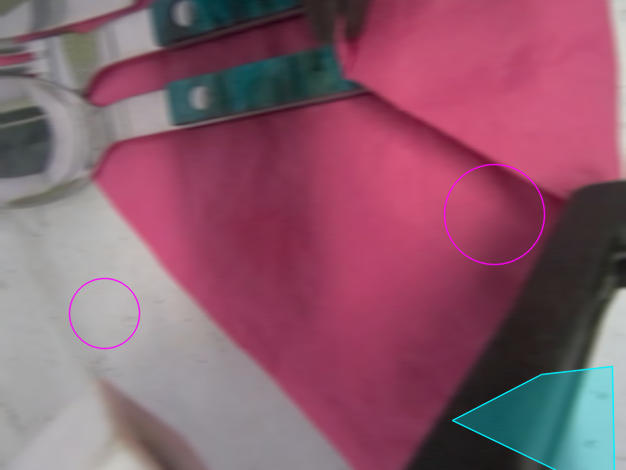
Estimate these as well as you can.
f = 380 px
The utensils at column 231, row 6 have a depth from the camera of 112 mm.
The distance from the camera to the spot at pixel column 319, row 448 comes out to 128 mm.
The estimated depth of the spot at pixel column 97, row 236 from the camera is 151 mm.
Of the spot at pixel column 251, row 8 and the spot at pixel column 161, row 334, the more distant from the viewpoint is the spot at pixel column 161, row 334.
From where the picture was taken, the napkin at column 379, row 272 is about 110 mm away.
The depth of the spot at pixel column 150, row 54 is 128 mm.
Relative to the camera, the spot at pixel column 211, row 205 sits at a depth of 127 mm.
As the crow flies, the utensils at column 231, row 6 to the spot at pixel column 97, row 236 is 93 mm.
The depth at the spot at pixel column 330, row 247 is 115 mm.
